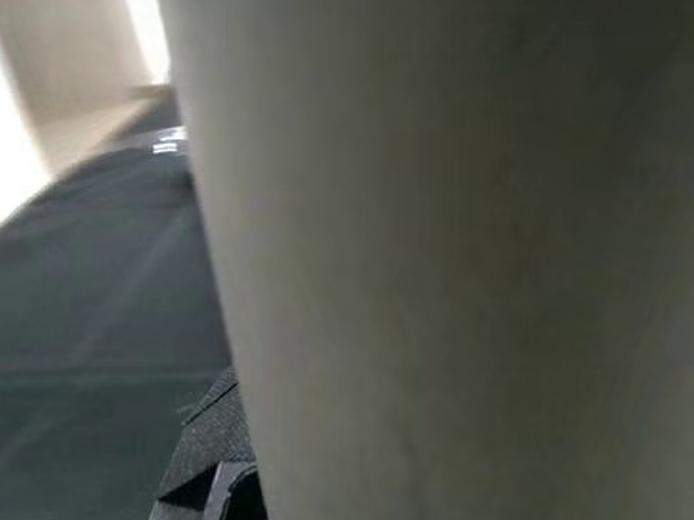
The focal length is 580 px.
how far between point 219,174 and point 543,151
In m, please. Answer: It's about 0.026 m.
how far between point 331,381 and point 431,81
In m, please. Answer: It's about 0.028 m.
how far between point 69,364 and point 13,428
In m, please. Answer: It's about 0.043 m.
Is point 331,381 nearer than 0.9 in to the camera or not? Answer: No
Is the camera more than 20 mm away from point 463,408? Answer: Yes
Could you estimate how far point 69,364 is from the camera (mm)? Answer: 325 mm or so.
